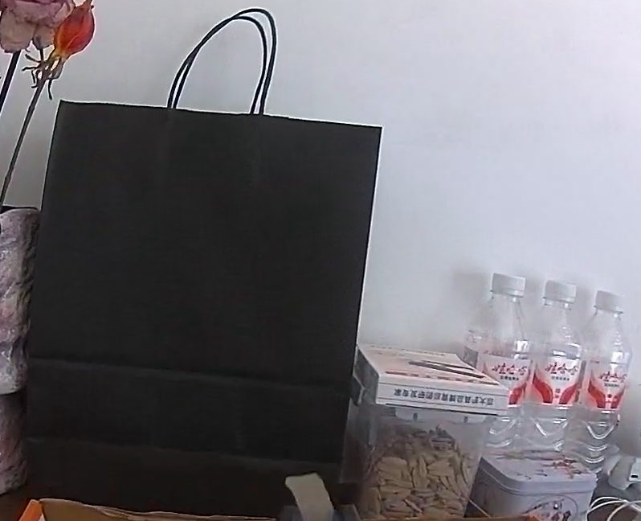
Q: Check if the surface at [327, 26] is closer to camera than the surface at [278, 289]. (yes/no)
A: no
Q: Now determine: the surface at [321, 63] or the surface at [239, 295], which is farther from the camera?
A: the surface at [321, 63]
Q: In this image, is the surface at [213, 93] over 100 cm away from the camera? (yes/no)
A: no
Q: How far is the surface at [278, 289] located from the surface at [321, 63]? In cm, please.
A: approximately 23.9 cm
